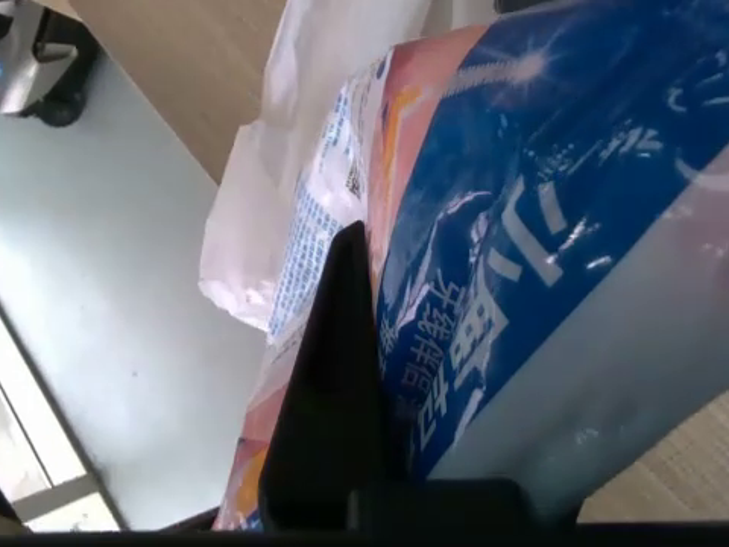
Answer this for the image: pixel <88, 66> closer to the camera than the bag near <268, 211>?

No.

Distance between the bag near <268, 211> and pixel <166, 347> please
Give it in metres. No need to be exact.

About 1.36 m.

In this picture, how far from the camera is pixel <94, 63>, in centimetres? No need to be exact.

About 160 cm.

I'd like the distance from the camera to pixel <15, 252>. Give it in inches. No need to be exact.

About 73 in.

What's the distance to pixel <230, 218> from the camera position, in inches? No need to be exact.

About 10 in.

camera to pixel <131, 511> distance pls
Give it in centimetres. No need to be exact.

About 155 cm.

